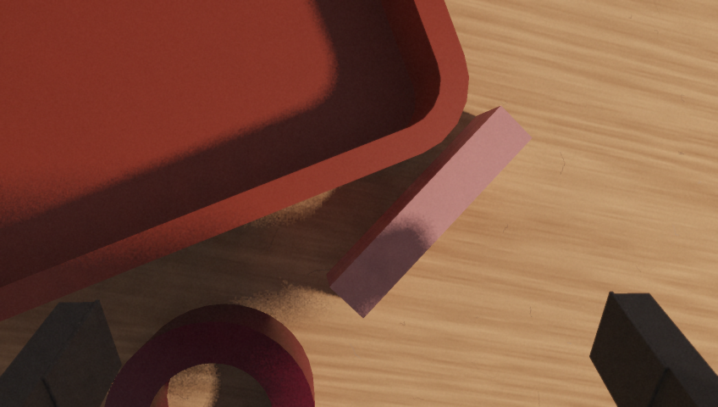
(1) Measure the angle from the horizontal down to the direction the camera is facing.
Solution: 83 deg
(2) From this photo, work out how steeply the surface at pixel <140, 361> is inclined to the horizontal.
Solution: 0 deg
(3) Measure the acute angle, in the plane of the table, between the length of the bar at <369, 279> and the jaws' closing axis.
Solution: 45 deg
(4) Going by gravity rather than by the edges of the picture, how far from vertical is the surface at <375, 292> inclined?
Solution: 90 deg
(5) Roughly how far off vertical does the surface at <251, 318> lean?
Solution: 0 deg
